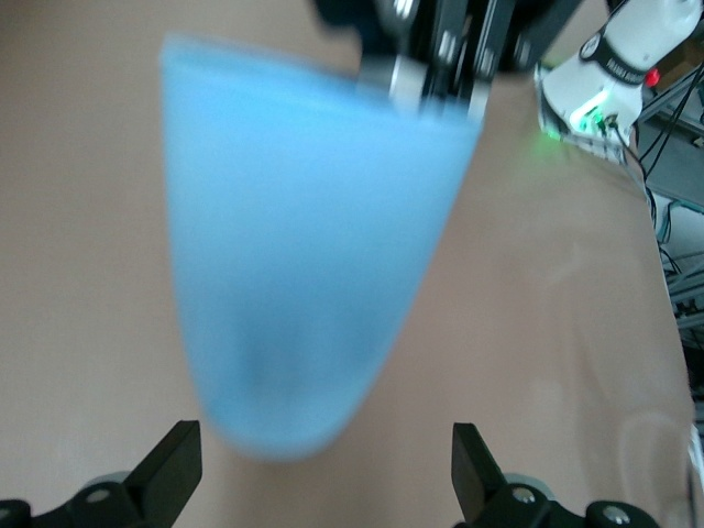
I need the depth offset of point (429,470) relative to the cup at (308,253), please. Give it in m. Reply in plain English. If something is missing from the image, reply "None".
Point (429,470) sits 0.282 m further back.
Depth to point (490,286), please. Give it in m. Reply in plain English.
It's roughly 0.628 m from the lens.
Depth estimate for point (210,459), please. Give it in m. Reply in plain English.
0.421 m, roughly.
